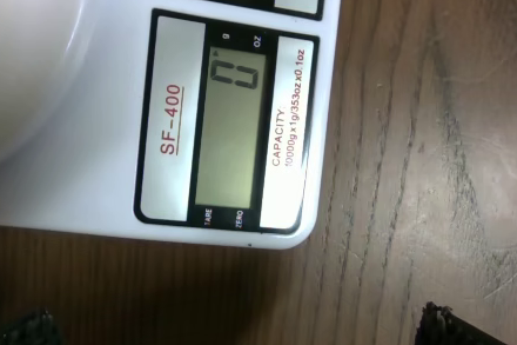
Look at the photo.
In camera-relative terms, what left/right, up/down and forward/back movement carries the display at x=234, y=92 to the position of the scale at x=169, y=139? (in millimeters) left 21, then down 16, then back 3
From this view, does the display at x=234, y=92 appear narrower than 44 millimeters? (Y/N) Y
